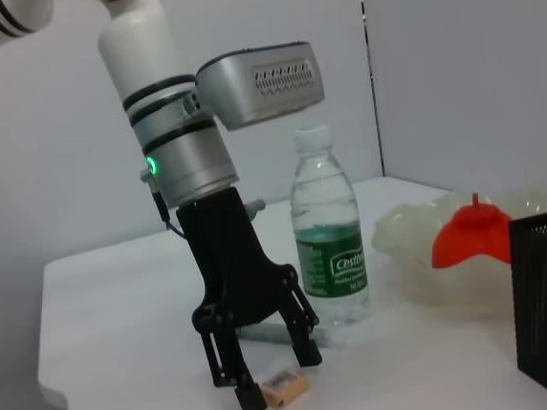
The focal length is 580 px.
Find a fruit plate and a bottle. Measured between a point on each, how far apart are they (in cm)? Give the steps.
Fruit plate: pixel (477, 283), depth ≈ 48.7 cm
Bottle: pixel (324, 206), depth ≈ 49.7 cm
Difference across the image ≈ 14.1 cm
Depth difference = 49.7 - 48.7 = 1.0 cm
Total distance = √(difference across the image² + depth difference²) = √(14.1² + 1.0²) = 14.1 cm
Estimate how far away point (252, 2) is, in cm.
92.2
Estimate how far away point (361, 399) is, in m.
0.409
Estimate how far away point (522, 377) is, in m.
0.401
